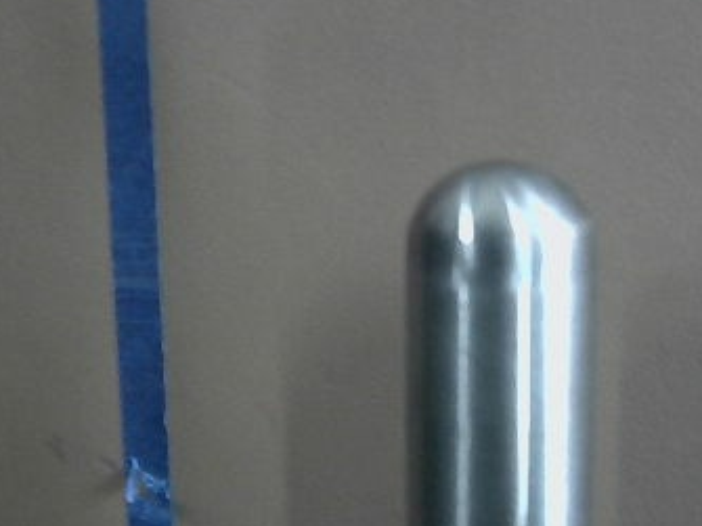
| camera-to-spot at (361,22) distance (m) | 0.166 |
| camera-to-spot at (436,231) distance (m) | 0.160 |
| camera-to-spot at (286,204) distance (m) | 0.175 |
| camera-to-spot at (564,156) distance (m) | 0.160 |
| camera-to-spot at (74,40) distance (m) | 0.182 |
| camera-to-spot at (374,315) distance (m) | 0.174 |
